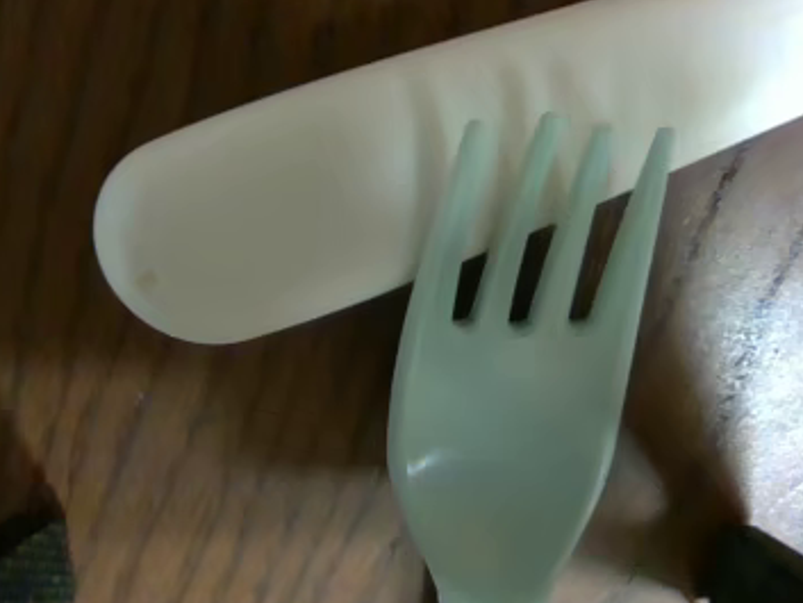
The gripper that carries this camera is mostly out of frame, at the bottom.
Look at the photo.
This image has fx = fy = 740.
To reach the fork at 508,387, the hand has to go right.
